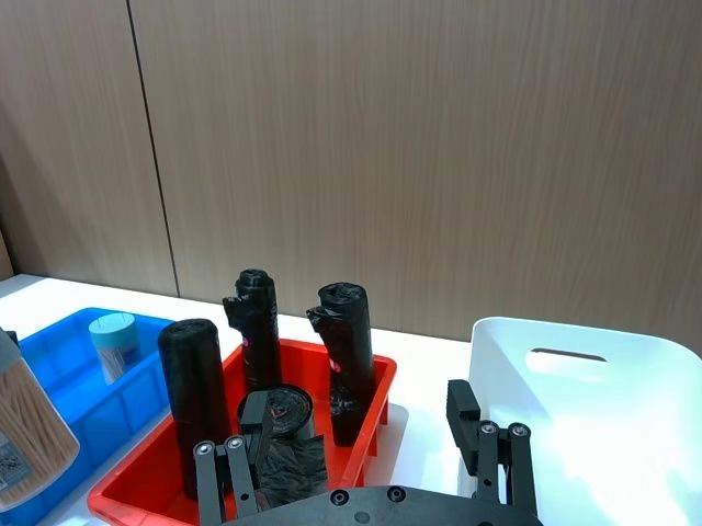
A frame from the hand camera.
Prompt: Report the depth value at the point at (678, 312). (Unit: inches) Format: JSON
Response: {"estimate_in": 20.9}

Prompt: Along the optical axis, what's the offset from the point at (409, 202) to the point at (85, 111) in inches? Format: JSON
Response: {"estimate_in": 3.8}

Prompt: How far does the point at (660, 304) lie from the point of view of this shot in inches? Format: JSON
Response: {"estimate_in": 21.0}

